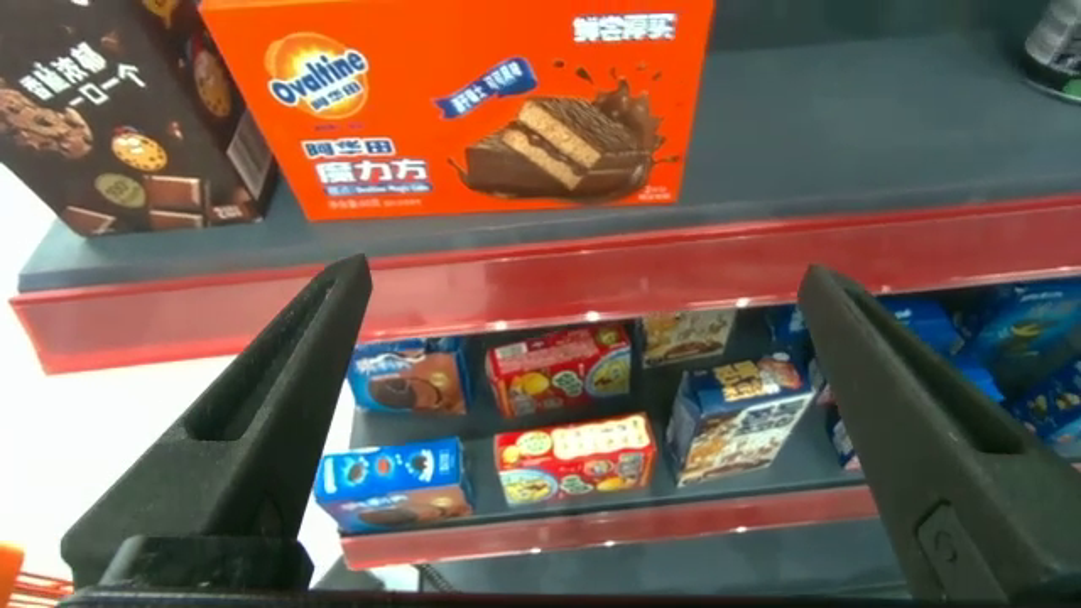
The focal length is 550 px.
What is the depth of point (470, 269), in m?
0.233
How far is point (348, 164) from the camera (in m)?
0.221
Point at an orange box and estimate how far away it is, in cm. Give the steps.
Pixel: (458, 102)
Edges: (252, 110), (693, 110)
Size in the image = 693 - 252 = 441 px
True size ≈ 16.4 cm
Distance = focal length × true size / size in the image = 550 × 16.4 / 441 = 20.5 cm
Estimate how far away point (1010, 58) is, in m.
0.304
